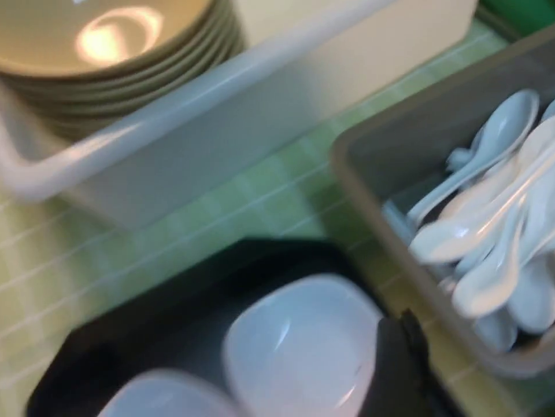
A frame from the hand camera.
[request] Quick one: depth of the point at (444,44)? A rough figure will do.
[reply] 54 centimetres
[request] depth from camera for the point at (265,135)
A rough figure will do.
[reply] 50 centimetres
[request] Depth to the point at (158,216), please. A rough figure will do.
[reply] 51 centimetres
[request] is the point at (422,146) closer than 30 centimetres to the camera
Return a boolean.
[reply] false
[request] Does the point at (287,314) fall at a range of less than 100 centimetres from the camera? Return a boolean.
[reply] true
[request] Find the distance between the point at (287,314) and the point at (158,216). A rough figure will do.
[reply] 17 centimetres
